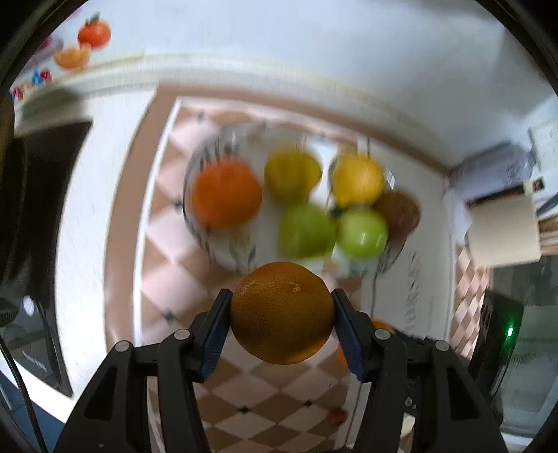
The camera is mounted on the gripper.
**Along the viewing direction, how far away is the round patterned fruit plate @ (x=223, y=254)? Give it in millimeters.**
About 210 mm.

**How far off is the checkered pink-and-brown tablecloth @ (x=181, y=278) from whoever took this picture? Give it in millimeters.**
About 207 mm.

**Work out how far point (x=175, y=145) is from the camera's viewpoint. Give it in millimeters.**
About 223 mm.

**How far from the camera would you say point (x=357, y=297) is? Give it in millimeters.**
About 266 mm.

